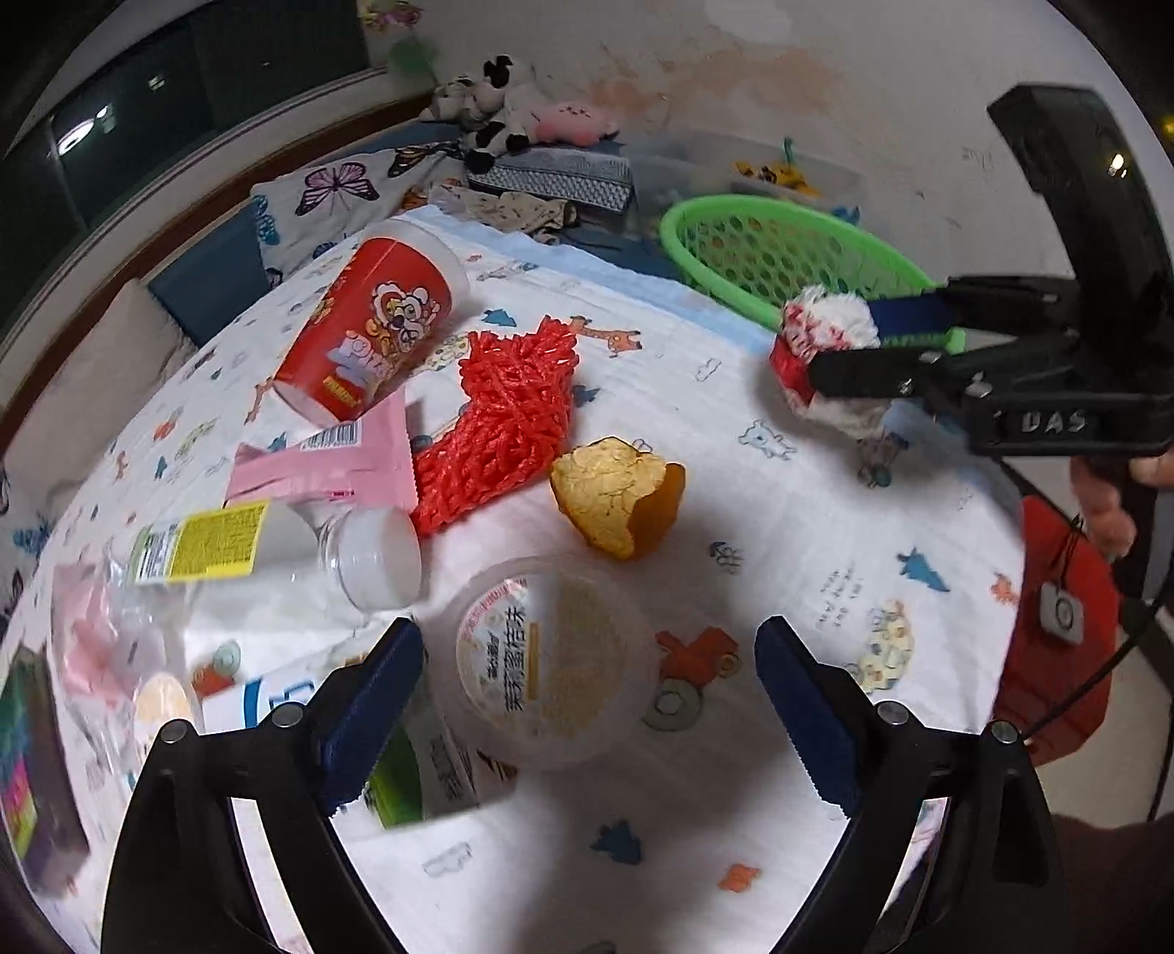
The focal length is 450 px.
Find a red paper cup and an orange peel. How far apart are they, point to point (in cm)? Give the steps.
Red paper cup: at (367, 330), depth ≈ 21.0 cm
Orange peel: at (621, 498), depth ≈ 16.6 cm
Gap in the image plane ≈ 15.8 cm
Depth gap = 21.0 - 16.6 = 4.4 cm
Straight-line distance = sqrt(gap in the image plane^2 + depth gap^2) = sqrt(15.8^2 + 4.4^2) = 16.4 cm
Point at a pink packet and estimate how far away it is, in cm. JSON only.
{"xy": [329, 470], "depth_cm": 18.2}
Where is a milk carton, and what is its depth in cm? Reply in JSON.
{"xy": [409, 764], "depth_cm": 10.5}
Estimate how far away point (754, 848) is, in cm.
11.5
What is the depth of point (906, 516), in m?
0.178
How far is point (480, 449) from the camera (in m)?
0.162
